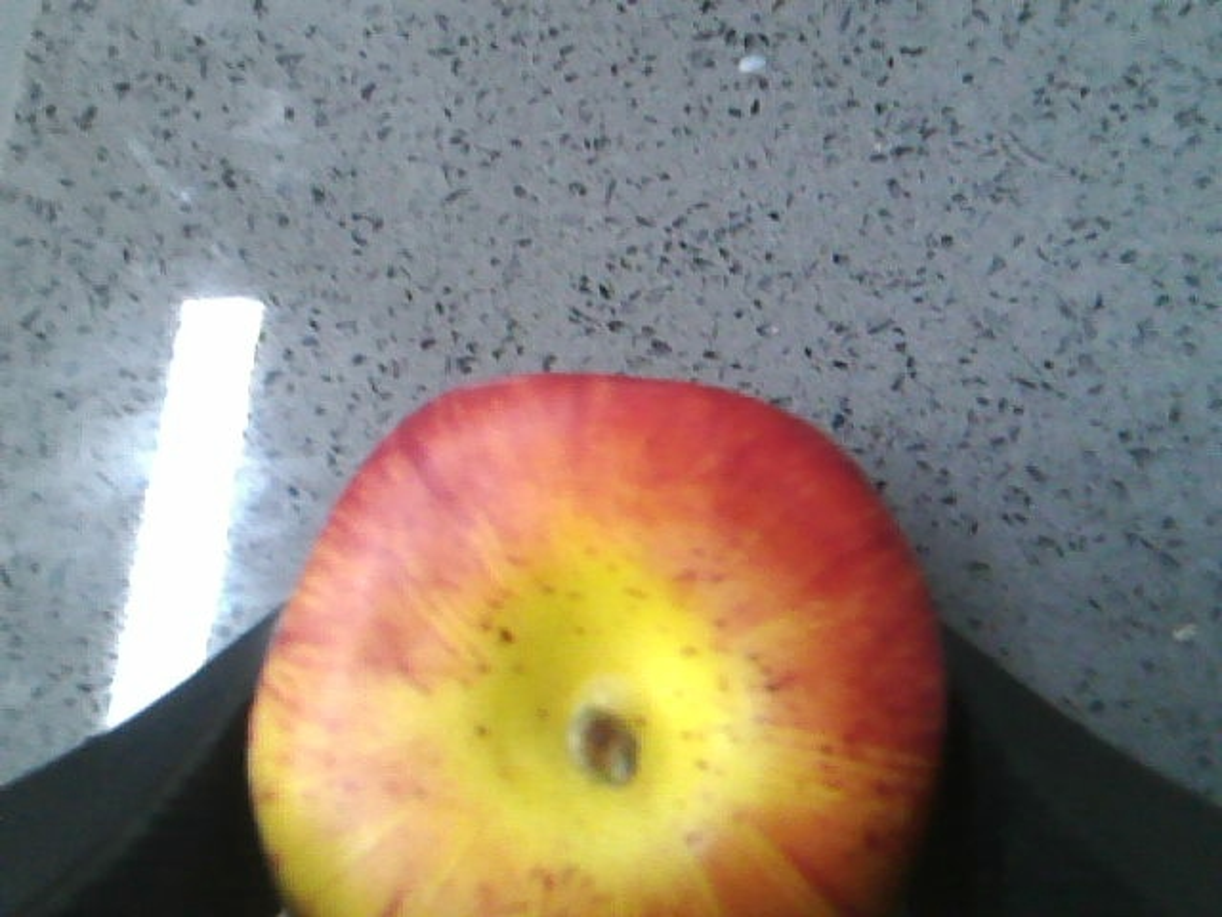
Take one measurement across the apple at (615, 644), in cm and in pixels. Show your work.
Real size ≈ 5.9 cm
Edge pixels: (272, 644), (940, 644)
Apparent size = 940 - 272 = 668 px
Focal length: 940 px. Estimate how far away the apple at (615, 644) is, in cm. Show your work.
Distance from the camera = focal length × real size / apparent size = 940 × 5.9 / 668 = 8.3 cm
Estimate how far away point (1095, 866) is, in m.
0.07
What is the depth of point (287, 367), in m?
0.16
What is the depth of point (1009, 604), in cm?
14.5
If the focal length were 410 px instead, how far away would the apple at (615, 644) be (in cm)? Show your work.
Distance from the camera = focal length × real size / apparent size = 410 × 5.9 / 668 = 3.6 cm
